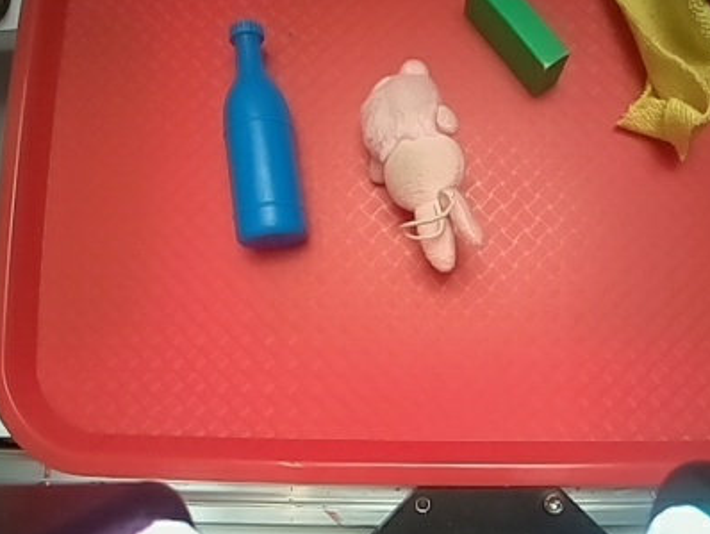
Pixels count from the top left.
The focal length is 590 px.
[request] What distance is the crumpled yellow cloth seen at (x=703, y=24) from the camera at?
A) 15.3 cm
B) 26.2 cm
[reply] B)
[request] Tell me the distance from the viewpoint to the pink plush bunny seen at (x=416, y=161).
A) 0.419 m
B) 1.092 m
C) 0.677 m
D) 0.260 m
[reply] D)
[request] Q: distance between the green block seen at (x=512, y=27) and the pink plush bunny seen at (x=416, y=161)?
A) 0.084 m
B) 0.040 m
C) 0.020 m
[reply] A)
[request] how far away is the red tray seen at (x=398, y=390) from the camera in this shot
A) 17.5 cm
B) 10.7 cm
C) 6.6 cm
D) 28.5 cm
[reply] D)
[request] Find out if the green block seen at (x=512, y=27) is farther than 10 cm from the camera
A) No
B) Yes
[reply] B)
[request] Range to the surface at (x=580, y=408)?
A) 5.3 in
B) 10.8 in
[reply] B)
